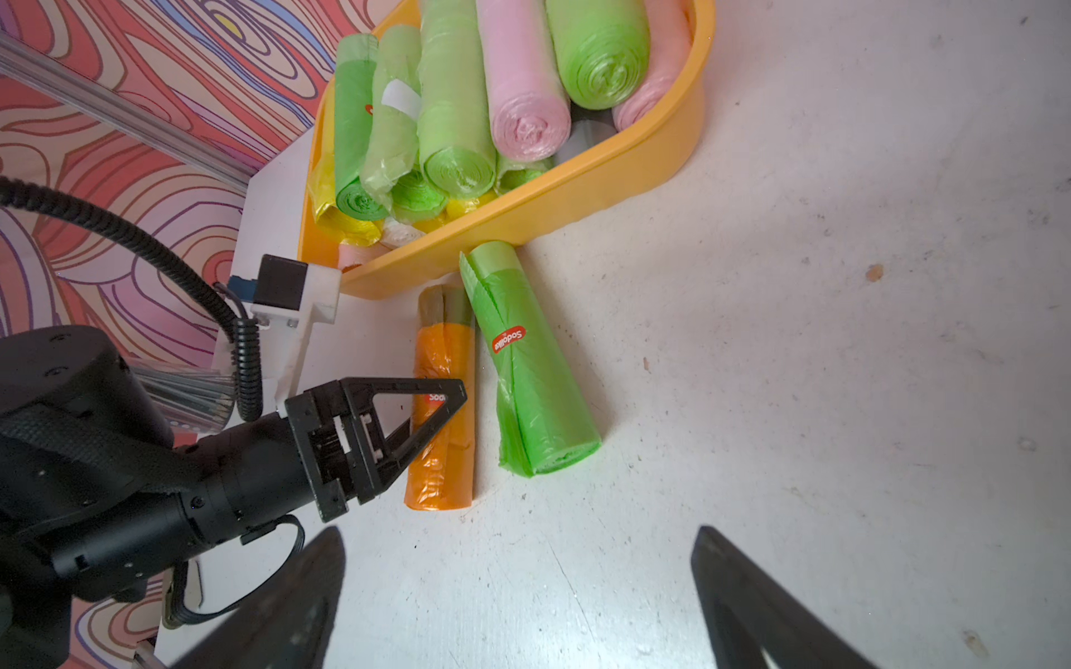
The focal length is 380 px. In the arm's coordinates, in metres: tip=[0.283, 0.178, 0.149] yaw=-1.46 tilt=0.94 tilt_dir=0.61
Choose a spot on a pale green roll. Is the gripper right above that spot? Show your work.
Pale green roll: at (459, 154)
Where the gripper would land: (658, 507)
Error right in the picture ≈ -0.076 m
Error up in the picture ≈ 0.191 m
Picture right, in the arm's axes = (cos(yaw), sin(yaw)) = (cos(-1.46), sin(-1.46)) = (0.111, -0.994)
Picture up, in the arm's axes = (-sin(yaw), cos(yaw)) = (0.994, 0.111)
Move = error right × picture right + error up × picture up = -0.076 × (0.111, -0.994) + 0.191 × (0.994, 0.111) = (0.181, 0.097) m
Goal = tip + move = (0.283, 0.178) + (0.181, 0.097) = (0.464, 0.275) m
Distance to move = √(0.181² + 0.097²) = 0.205 m
Lined up (within 0.02 m)? 0.205 ≥ 0.02, so no
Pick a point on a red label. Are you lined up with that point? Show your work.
Red label: at (515, 333)
Where the gripper would land: (658, 507)
Error right in the picture ≈ -0.067 m
Error up in the picture ≈ 0.095 m
Picture right, in the arm's axes = (cos(yaw), sin(yaw)) = (cos(-1.46), sin(-1.46)) = (0.111, -0.994)
Picture up, in the arm's axes = (-sin(yaw), cos(yaw)) = (0.994, 0.111)
Move = error right × picture right + error up × picture up = -0.067 × (0.111, -0.994) + 0.095 × (0.994, 0.111) = (0.087, 0.077) m
Goal = tip + move = (0.283, 0.178) + (0.087, 0.077) = (0.370, 0.255) m
Distance to move = √(0.087² + 0.077²) = 0.116 m
Lined up (within 0.02 m)? 0.116 ≥ 0.02, so no
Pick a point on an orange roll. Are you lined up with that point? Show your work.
Orange roll: at (440, 472)
Where the gripper would land: (658, 507)
Error right in the picture ≈ -0.134 m
Error up in the picture ≈ 0.017 m
Picture right, in the arm's axes = (cos(yaw), sin(yaw)) = (cos(-1.46), sin(-1.46)) = (0.111, -0.994)
Picture up, in the arm's axes = (-sin(yaw), cos(yaw)) = (0.994, 0.111)
Move = error right × picture right + error up × picture up = -0.134 × (0.111, -0.994) + 0.017 × (0.994, 0.111) = (0.002, 0.135) m
Goal = tip + move = (0.283, 0.178) + (0.002, 0.135) = (0.285, 0.313) m
Distance to move = √(0.002² + 0.135²) = 0.135 m
Lined up (within 0.02 m)? 0.135 ≥ 0.02, so no
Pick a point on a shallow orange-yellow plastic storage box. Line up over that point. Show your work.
Shallow orange-yellow plastic storage box: at (641, 156)
Where the gripper would land: (658, 507)
Error right in the picture ≈ 0.024 m (measured parallel to the ground, though from here the point appears left of the landing spot)
Error up in the picture ≈ 0.164 m
Picture right, in the arm's axes = (cos(yaw), sin(yaw)) = (cos(-1.46), sin(-1.46)) = (0.111, -0.994)
Picture up, in the arm's axes = (-sin(yaw), cos(yaw)) = (0.994, 0.111)
Move = error right × picture right + error up × picture up = 0.024 × (0.111, -0.994) + 0.164 × (0.994, 0.111) = (0.166, -0.006) m
Goal = tip + move = (0.283, 0.178) + (0.166, -0.006) = (0.449, 0.172) m
Distance to move = √(0.166² + (-0.006)²) = 0.166 m
Lined up before the move (within 0.02 m)? 0.166 ≥ 0.02, so no
